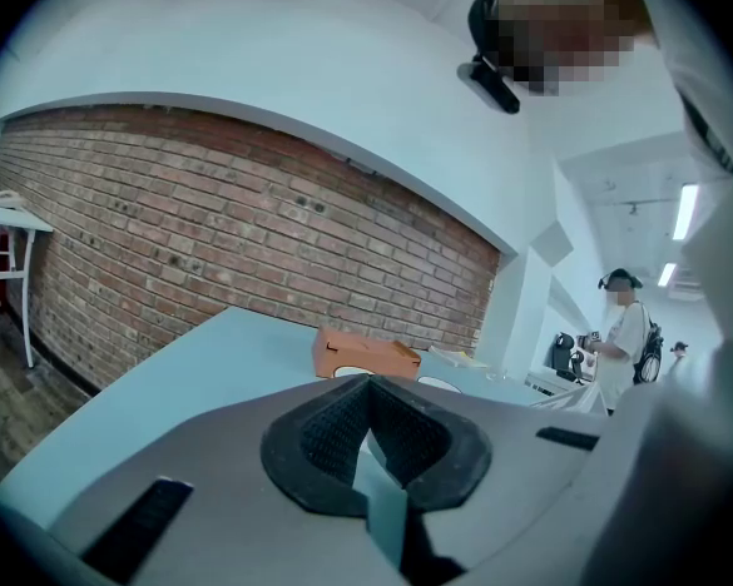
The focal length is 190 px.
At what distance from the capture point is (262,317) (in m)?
0.591

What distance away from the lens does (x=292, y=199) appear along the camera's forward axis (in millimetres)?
615

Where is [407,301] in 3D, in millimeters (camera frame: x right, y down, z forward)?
(181, 36, 821)

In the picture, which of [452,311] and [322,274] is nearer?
[322,274]

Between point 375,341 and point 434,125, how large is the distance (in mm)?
903

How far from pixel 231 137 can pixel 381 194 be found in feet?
2.134

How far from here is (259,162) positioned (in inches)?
21.78

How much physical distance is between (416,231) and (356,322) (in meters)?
0.476

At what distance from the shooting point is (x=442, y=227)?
85.0 centimetres

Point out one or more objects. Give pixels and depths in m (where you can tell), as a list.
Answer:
- box [363,352]: 0.383 m
- person [622,337]

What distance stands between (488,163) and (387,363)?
3.468ft

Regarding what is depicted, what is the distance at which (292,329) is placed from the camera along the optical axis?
584mm

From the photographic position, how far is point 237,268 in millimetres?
579

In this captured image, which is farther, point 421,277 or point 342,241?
point 421,277

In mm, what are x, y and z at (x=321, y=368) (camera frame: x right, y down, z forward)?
(-89, 151, 358)

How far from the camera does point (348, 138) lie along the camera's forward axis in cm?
52.5

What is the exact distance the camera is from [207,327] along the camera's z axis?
1.185 feet

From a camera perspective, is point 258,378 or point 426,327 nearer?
point 258,378
